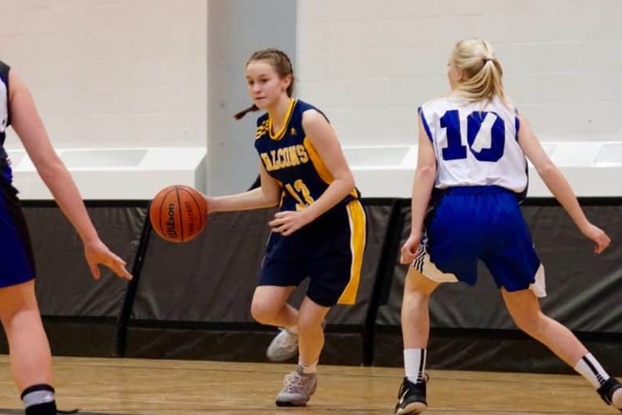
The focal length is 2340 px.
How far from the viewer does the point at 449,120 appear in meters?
9.39

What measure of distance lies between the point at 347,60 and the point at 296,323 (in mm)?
9141

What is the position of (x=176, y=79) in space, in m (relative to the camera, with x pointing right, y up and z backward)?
(-1.20, 1.15, -21.03)

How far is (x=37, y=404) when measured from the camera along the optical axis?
668 centimetres

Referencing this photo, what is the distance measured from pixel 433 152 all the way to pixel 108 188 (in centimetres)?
1092

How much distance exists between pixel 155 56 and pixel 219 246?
5085mm

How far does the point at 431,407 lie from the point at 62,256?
23.0 feet

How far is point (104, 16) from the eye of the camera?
2146cm

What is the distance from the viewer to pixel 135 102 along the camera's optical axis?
21249 mm

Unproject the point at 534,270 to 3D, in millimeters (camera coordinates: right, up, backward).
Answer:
(880, -249, -9219)

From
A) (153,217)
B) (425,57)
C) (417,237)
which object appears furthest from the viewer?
(425,57)

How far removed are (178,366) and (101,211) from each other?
255 cm

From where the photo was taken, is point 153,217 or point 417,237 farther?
point 153,217

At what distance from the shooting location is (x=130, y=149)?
2112 cm

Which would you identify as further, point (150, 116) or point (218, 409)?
point (150, 116)

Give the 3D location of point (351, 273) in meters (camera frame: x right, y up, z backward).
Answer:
(0.18, -0.29, -10.43)

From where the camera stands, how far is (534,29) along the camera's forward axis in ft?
61.4

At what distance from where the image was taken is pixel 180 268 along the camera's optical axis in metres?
16.5

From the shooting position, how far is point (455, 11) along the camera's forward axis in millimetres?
19177

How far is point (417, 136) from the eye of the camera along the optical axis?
761 inches

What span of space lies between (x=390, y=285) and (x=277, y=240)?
4.85m

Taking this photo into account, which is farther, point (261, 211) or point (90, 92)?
point (90, 92)

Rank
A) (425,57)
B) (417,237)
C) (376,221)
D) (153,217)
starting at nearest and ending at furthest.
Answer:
1. (417,237)
2. (153,217)
3. (376,221)
4. (425,57)
